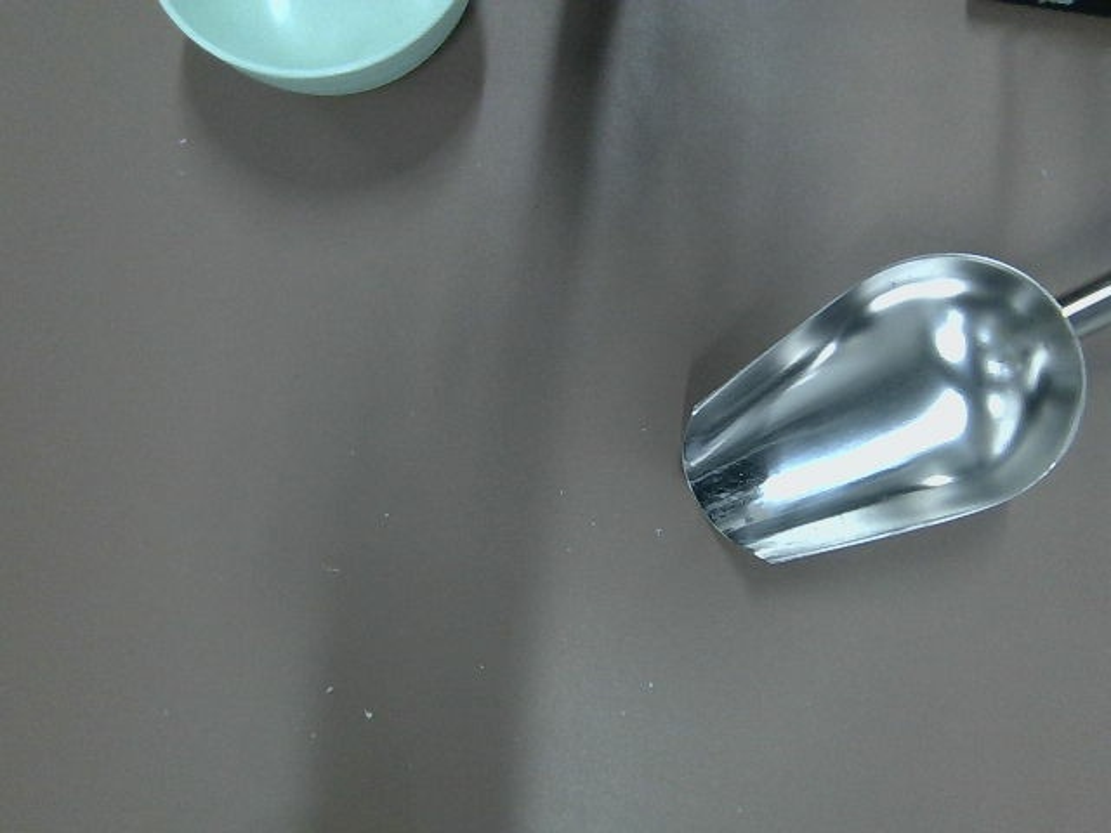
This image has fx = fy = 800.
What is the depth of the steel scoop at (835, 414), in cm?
30.1
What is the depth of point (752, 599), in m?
0.334
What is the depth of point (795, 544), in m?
0.325
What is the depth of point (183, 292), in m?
0.351
